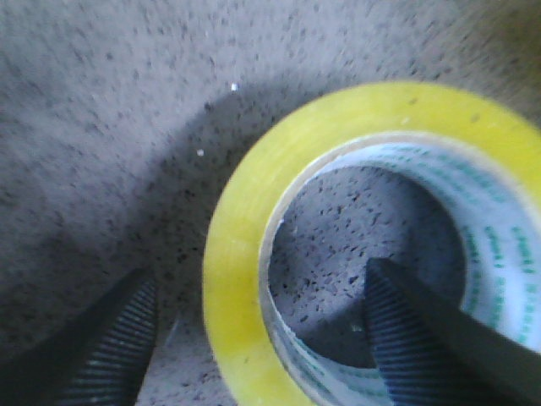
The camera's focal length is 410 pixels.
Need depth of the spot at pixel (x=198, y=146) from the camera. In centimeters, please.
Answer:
I'd say 17 centimeters.
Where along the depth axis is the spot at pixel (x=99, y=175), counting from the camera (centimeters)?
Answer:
I'd estimate 17 centimeters.
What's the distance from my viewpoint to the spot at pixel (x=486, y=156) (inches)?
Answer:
About 5 inches from the camera.
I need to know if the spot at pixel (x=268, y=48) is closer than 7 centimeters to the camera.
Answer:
No
